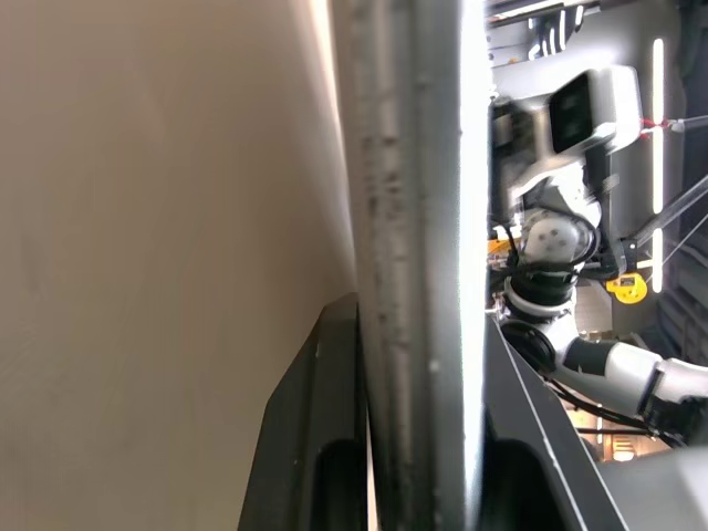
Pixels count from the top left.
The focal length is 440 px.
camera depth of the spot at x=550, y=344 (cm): 40.9
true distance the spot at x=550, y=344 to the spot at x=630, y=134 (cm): 22.3
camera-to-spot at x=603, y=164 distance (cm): 26.6
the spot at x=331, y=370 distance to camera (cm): 7.0
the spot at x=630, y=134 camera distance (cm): 24.6
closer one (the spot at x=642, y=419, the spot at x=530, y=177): spot at x=530, y=177
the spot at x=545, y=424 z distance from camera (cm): 6.7
